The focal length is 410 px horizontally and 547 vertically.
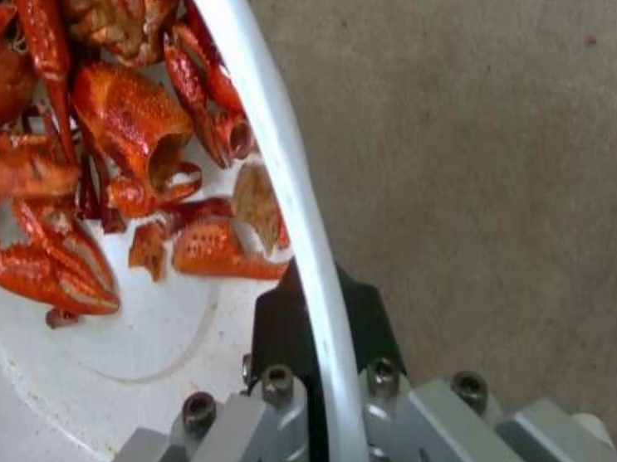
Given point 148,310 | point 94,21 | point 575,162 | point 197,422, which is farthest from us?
point 575,162

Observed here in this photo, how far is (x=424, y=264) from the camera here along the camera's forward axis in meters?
0.75

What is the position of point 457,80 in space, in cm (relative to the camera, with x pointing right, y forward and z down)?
(24.0, 68.0, -18.4)

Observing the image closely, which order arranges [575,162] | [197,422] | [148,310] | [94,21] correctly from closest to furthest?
[197,422] < [94,21] < [148,310] < [575,162]

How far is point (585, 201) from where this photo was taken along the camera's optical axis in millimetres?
682

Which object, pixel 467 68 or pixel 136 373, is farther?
pixel 467 68

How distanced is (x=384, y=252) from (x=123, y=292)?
0.62 metres

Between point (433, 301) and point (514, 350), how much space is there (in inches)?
6.22

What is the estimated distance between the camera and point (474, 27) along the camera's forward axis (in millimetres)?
658

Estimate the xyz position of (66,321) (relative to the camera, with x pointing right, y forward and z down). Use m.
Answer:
(-0.118, 0.186, 0.033)

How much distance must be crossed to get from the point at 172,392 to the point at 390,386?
0.436ft

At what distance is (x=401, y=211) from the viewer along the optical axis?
736 millimetres

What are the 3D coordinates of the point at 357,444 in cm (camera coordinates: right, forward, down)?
(1.1, 9.1, 3.6)

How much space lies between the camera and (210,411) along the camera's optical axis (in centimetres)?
8.6

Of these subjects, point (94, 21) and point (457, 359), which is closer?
point (94, 21)

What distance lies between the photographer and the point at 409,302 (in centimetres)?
77.0

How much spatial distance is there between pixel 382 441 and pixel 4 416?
20.5 cm

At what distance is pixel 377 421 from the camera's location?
0.297 feet

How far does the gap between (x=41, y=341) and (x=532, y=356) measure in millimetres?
787

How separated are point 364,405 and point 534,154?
693 mm

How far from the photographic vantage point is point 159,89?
14.7cm

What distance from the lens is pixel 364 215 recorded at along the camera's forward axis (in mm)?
749
